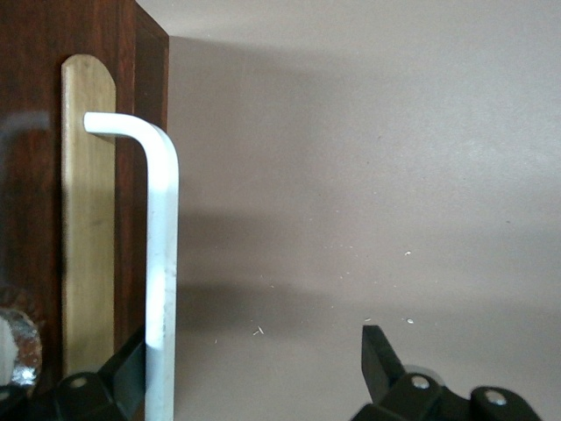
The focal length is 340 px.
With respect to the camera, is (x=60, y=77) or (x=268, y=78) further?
(x=268, y=78)

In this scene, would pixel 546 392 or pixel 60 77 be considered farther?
pixel 546 392

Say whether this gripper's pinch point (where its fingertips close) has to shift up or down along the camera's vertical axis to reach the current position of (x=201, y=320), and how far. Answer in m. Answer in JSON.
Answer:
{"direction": "down", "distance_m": 0.027}

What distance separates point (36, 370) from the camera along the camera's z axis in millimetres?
120

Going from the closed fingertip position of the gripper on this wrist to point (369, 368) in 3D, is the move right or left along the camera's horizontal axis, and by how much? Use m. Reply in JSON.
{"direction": "right", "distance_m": 0.045}

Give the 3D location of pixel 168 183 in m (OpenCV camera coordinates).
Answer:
(-0.043, -0.011, 0.126)

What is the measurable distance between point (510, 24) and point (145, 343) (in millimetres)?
305

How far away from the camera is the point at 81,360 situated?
0.450ft

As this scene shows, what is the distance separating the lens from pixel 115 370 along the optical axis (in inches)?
4.50

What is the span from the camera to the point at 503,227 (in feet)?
0.82

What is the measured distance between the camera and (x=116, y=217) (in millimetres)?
166

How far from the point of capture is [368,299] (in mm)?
267

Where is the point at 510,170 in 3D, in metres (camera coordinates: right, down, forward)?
(0.167, -0.032, 0.248)

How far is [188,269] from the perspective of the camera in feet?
0.93

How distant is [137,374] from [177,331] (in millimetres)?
172

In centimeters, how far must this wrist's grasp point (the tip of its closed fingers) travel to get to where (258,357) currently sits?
13.1

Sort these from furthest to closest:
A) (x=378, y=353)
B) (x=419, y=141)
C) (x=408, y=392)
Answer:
(x=419, y=141) > (x=378, y=353) > (x=408, y=392)

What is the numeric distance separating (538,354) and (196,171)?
30.0cm

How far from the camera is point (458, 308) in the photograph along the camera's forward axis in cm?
26.0

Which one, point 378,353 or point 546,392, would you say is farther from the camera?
point 546,392

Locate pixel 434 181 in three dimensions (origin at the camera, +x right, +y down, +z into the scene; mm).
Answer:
(114, -25, 255)

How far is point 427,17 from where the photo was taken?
9.69 inches

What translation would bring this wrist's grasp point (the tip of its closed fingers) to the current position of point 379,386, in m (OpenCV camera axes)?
(0.046, 0.001, -0.041)

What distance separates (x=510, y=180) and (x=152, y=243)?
251 mm

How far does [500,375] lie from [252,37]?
32.4 cm

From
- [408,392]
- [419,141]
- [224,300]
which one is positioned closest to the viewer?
[408,392]

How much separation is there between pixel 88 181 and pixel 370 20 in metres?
0.22
